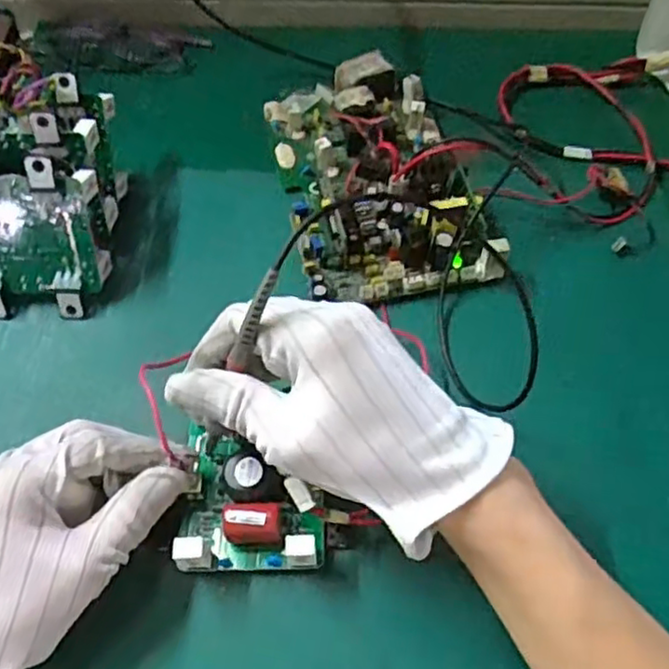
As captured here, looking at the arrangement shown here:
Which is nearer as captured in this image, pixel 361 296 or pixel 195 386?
pixel 195 386

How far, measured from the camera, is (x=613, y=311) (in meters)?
0.418

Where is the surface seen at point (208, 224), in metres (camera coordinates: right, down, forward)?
(-0.085, -0.074, 0.445)

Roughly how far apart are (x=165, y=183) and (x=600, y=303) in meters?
0.305

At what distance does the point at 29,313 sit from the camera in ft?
1.351

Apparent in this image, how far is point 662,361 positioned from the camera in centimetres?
39.9

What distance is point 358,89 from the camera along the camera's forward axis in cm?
46.5

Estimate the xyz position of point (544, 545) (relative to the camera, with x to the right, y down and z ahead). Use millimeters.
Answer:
(80, 80, 251)

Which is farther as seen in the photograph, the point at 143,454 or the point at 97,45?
the point at 97,45

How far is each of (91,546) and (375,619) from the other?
140 mm

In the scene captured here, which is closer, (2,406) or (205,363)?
(205,363)

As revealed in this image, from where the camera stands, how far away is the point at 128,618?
320mm

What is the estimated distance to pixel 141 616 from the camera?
32.1 cm

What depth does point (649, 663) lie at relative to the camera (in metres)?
0.255

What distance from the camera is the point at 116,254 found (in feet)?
1.420

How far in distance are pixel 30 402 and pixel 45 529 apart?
0.119 meters

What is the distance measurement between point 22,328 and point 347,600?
252mm

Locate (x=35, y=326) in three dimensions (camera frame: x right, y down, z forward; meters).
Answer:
(-0.184, -0.005, 0.406)

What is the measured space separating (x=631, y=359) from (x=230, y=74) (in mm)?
374

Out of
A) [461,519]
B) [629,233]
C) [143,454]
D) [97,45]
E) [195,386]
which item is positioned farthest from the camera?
[97,45]

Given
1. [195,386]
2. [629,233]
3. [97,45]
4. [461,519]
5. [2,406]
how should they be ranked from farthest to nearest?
[97,45] → [629,233] → [2,406] → [195,386] → [461,519]

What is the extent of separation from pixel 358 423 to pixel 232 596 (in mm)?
130

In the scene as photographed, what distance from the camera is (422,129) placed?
481mm
